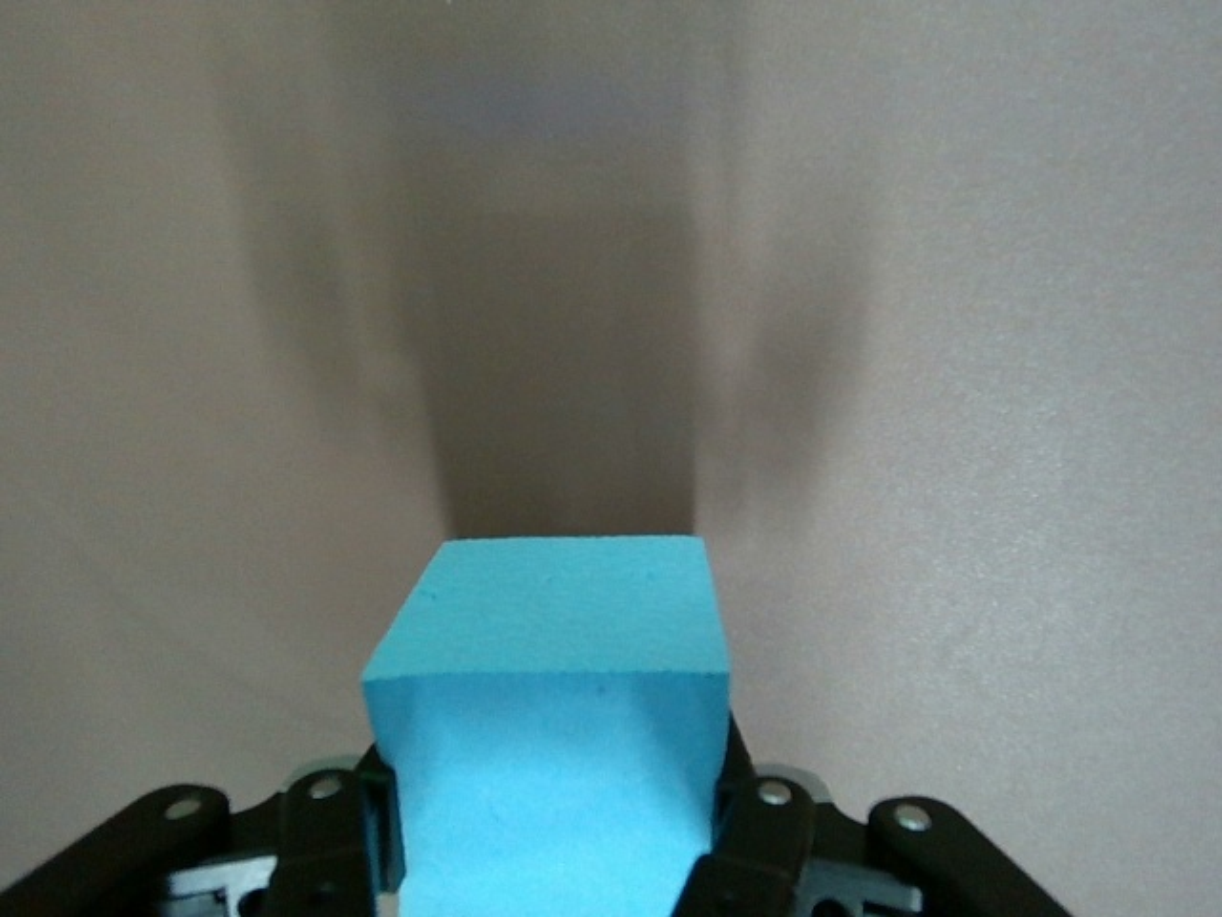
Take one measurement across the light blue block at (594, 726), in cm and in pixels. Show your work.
Actual span ≈ 5.6 cm
Opposite edges: (373, 726), (726, 726)
Span in pixels = 726 - 373 = 353 px
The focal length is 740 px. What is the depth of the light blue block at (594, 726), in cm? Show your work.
Distance = focal length × actual span / span in pixels = 740 × 5.6 / 353 = 11.7 cm
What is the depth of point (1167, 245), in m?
0.138
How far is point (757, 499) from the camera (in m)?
0.176
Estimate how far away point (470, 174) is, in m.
0.166
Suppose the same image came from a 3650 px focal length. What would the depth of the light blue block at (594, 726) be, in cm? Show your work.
Distance = focal length × actual span / span in pixels = 3650 × 5.6 / 353 = 57.9 cm
